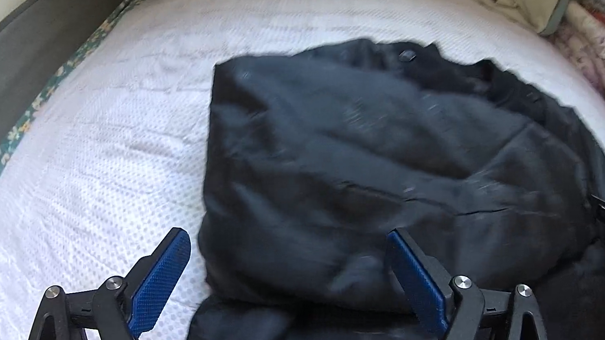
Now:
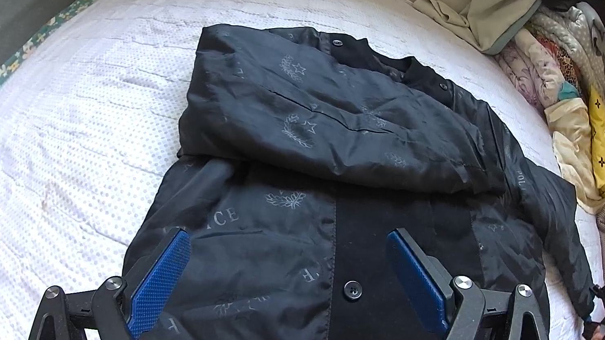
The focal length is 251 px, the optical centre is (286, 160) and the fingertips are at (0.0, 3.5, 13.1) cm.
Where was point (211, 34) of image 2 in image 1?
[227, 75]
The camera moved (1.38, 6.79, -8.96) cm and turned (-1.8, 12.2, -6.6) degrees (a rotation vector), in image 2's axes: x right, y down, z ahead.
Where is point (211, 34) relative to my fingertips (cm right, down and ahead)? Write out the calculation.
Same point in image 1: (227, 75)
Lens distortion: too large to triangulate
Depth by eye ≈ 24.4 cm
Right of the camera ≈ -8.3 cm
Down from the camera ≈ -14.0 cm
From the fingertips = (right, down, depth) − fingertips = (-8.3, -14.0, 24.4) − (0.0, 3.5, 13.1) = (-8.3, -17.5, 11.3) cm
Between the fingers? no
